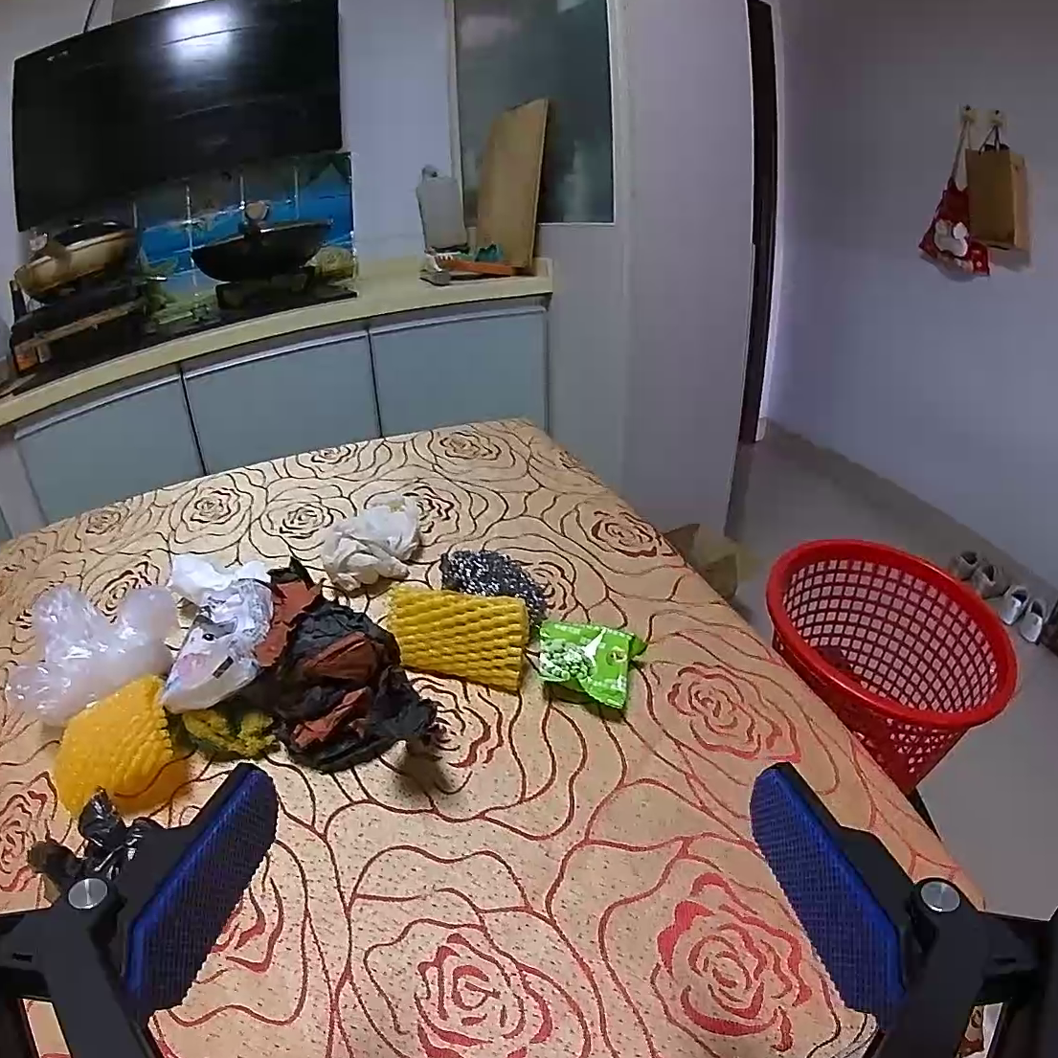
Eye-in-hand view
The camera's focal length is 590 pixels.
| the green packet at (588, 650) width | 5 centimetres |
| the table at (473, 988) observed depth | 19 centimetres |
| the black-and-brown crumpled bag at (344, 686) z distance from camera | 27 centimetres |
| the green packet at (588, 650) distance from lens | 31 centimetres |
